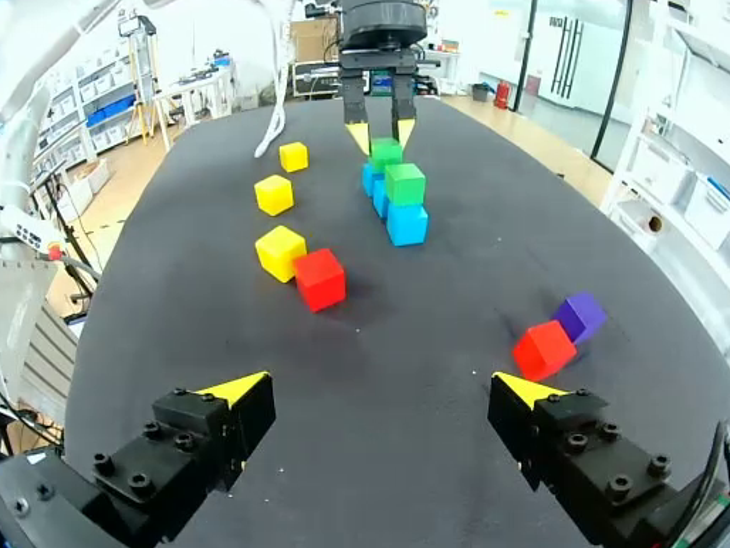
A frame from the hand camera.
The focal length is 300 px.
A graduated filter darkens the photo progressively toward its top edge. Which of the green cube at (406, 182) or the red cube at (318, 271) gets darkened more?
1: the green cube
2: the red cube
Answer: 1
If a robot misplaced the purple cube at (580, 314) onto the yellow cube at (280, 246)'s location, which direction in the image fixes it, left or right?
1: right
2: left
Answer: 1
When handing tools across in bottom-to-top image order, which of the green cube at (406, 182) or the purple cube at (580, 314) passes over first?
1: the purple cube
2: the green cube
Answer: 1
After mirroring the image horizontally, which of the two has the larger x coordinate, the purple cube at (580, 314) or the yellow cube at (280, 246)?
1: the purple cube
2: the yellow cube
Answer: 2
